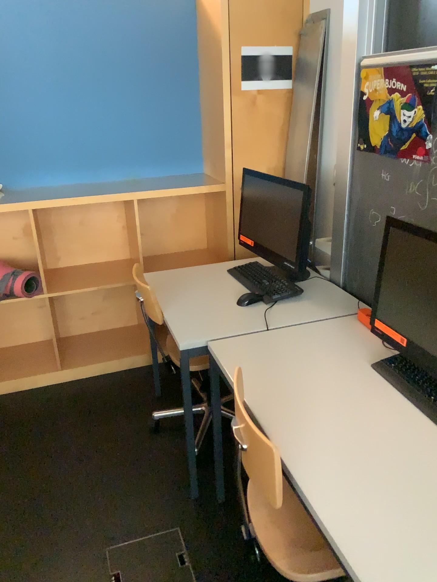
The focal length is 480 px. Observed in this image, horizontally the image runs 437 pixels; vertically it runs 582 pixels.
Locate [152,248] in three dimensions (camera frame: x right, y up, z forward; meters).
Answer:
(-0.43, 0.24, 3.21)

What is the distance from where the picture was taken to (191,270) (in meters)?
2.48

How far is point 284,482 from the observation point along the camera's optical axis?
1207 mm

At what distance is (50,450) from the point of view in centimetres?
230

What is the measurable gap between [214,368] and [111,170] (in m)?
1.70

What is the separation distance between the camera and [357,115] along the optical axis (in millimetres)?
1860

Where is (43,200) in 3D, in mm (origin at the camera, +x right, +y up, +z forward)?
(-932, 452, 2590)

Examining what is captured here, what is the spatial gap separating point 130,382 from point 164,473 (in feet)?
2.58

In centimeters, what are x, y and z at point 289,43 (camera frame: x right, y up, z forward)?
(38, 129, 258)

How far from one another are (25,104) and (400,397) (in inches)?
97.0

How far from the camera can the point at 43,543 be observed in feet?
5.99

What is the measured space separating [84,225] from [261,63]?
1.42 meters

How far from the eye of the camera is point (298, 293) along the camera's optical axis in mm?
2100

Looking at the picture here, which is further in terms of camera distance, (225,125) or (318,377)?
(225,125)

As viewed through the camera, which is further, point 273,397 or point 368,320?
point 368,320

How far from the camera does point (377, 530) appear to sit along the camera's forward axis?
0.98 metres

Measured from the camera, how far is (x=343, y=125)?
240 centimetres

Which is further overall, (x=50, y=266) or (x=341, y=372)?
(x=50, y=266)

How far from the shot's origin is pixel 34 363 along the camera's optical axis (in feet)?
9.69

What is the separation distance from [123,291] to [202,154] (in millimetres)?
1069

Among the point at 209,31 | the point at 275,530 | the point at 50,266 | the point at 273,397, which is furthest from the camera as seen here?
the point at 50,266

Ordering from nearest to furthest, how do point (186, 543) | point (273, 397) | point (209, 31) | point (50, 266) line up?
point (273, 397), point (186, 543), point (209, 31), point (50, 266)

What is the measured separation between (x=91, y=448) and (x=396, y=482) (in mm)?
1611
